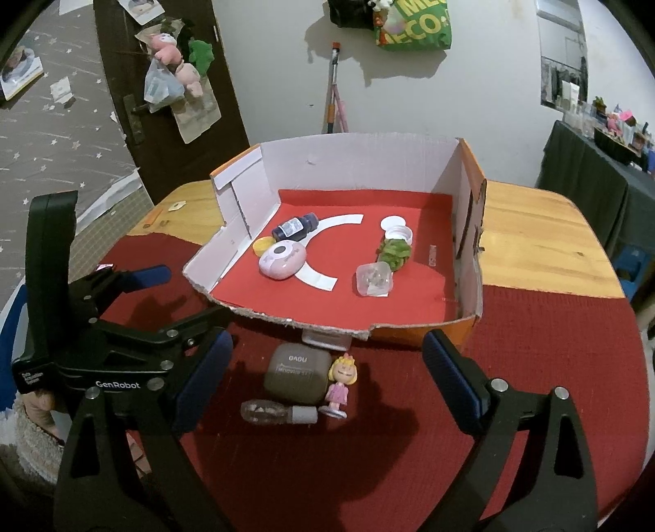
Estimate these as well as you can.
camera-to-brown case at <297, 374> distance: 177 mm.
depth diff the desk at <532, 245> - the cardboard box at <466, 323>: 103 mm.
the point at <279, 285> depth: 264 mm.
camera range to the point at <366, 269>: 242 mm.
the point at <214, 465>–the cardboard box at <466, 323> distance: 219 mm.
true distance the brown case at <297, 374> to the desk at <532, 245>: 319 mm.
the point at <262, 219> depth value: 366 mm.
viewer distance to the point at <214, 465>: 138 mm.
